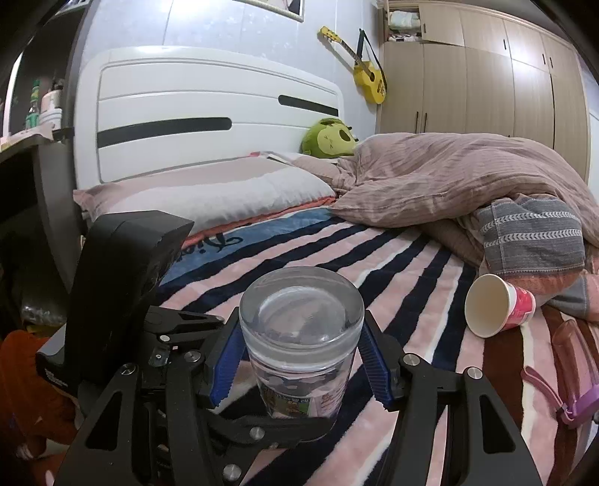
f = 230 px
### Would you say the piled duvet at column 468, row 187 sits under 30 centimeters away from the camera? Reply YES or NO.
NO

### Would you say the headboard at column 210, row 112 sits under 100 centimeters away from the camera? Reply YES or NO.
YES

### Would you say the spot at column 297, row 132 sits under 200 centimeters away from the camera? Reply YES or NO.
YES

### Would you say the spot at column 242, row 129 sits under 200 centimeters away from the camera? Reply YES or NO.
YES

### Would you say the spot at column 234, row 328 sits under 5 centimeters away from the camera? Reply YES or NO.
NO

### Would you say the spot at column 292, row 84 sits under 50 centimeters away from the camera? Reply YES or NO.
NO

